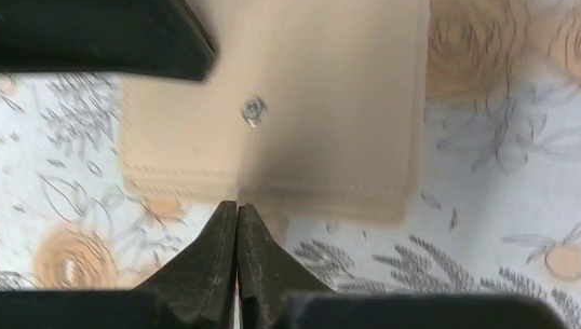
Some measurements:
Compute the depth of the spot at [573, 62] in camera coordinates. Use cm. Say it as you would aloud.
Fifteen centimetres

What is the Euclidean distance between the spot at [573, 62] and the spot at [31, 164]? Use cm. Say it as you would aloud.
Twenty centimetres

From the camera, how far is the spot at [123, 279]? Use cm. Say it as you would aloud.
Eighteen centimetres

